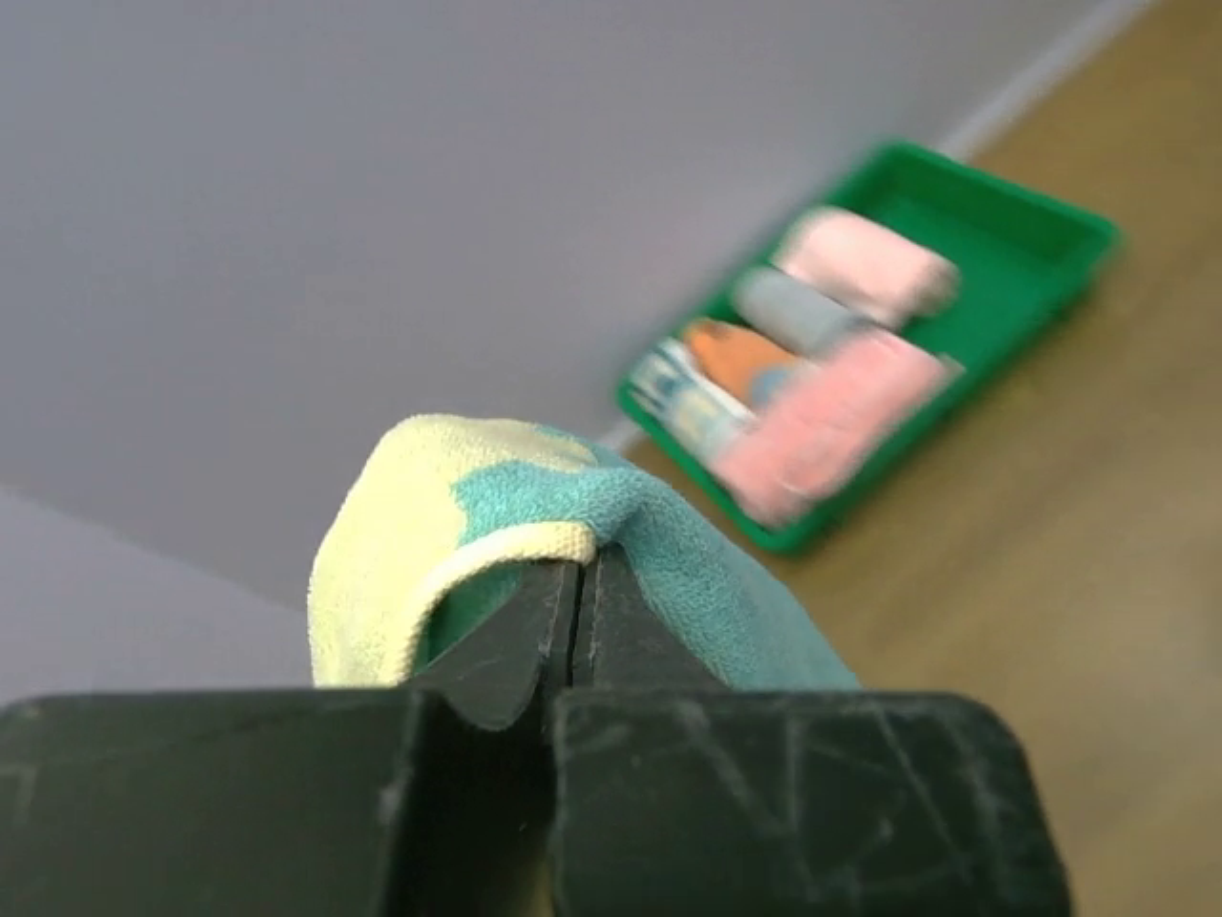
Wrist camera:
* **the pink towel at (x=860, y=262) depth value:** 665 mm
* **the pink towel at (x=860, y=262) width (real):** 75 mm
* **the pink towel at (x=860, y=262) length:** 154 mm
